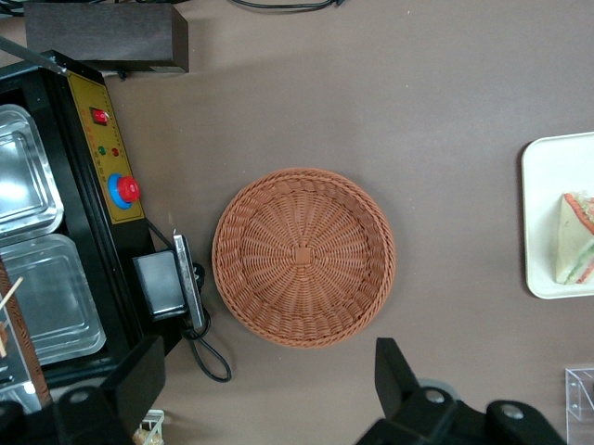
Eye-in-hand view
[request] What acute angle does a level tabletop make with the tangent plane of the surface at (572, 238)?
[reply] approx. 48 deg
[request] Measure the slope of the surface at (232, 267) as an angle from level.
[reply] approx. 57 deg
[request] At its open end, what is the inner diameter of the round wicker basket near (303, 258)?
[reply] approx. 27.1 cm
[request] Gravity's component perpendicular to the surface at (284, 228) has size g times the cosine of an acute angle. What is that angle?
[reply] approx. 2 deg
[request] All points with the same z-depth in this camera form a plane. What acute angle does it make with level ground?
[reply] approx. 9 deg
